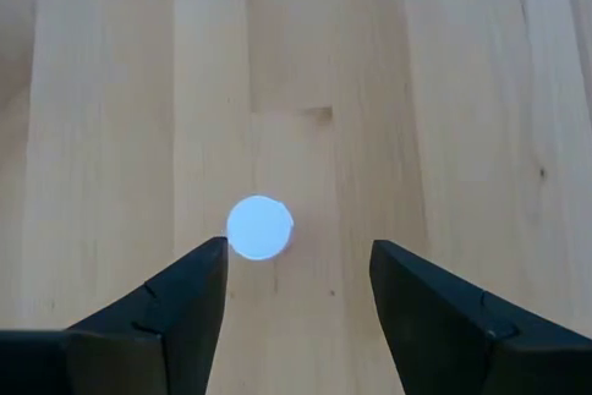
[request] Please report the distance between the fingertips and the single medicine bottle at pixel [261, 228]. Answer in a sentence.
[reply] Distance is 0.054 m.
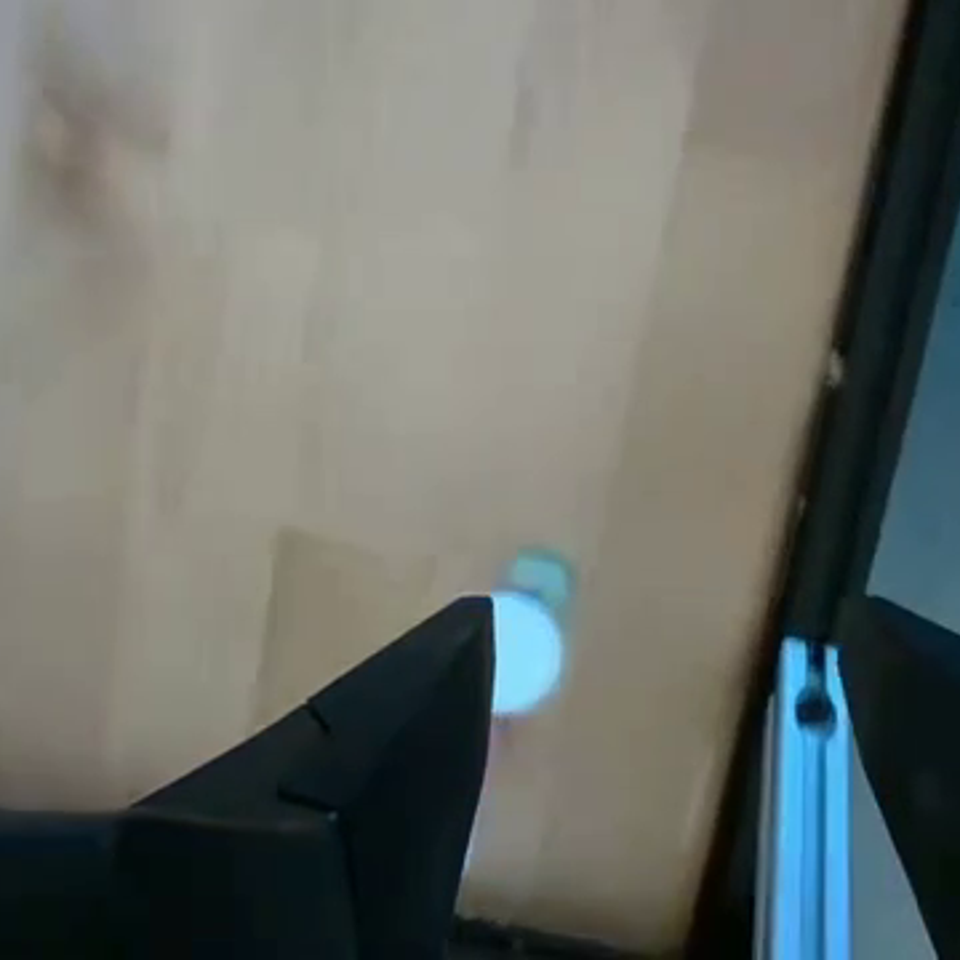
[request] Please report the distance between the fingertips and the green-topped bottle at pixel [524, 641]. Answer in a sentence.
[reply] Distance is 0.094 m.
